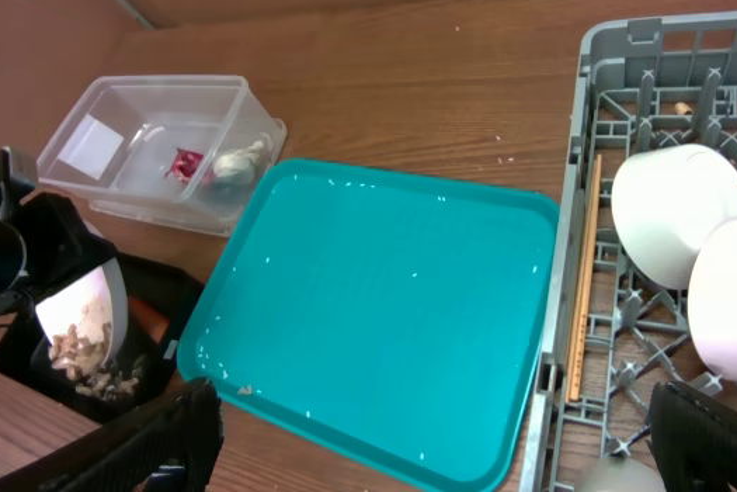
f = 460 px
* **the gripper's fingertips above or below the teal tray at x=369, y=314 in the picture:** below
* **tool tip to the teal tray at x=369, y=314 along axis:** 13.5 inches
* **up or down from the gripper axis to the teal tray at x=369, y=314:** down
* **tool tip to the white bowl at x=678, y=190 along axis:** 9.4 inches
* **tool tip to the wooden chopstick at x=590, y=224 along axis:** 13.2 inches
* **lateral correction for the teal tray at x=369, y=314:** left
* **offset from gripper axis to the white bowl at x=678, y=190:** right by 6.8 inches, down by 1.3 inches
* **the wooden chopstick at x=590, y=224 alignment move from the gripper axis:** right by 5.8 inches, down by 4.0 inches
